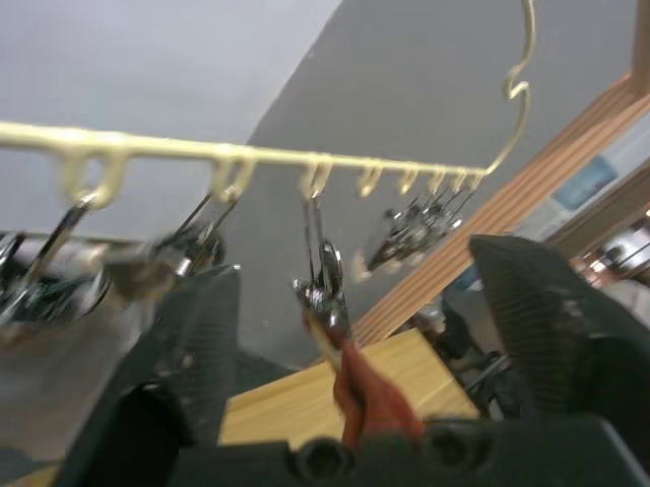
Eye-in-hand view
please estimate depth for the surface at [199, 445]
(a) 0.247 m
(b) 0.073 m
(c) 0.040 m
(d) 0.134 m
(b) 0.073 m

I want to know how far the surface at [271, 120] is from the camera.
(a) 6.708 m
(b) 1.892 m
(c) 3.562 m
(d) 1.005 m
(d) 1.005 m

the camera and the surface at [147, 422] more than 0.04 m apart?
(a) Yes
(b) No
(a) Yes

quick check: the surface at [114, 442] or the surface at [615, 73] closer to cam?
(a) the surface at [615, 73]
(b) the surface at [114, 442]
(b) the surface at [114, 442]

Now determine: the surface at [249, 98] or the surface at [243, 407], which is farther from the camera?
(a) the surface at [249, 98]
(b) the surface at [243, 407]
(a) the surface at [249, 98]

